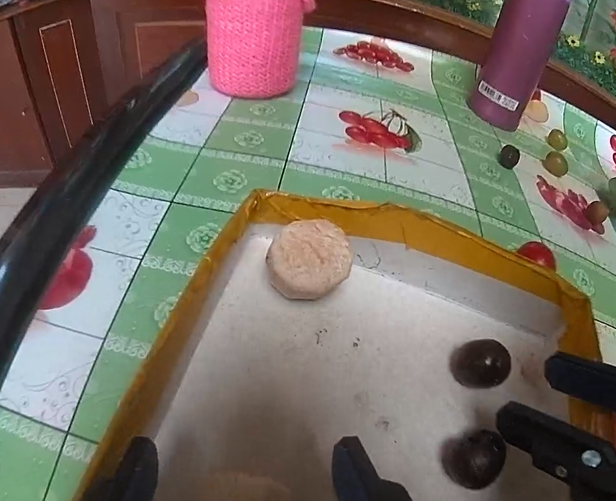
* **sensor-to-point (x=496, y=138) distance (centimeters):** 36.9
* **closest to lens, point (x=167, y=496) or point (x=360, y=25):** point (x=167, y=496)
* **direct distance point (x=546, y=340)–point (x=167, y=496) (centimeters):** 20.9
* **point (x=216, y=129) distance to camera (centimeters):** 28.2
